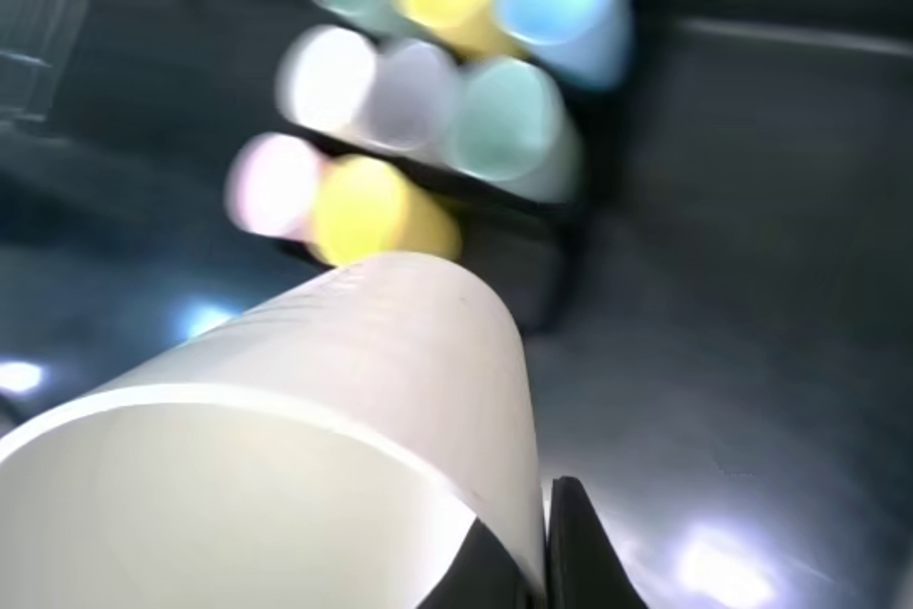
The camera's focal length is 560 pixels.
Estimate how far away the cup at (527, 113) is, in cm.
31.9
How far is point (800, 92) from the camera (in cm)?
34.3
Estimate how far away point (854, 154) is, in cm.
32.7
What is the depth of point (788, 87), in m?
0.346
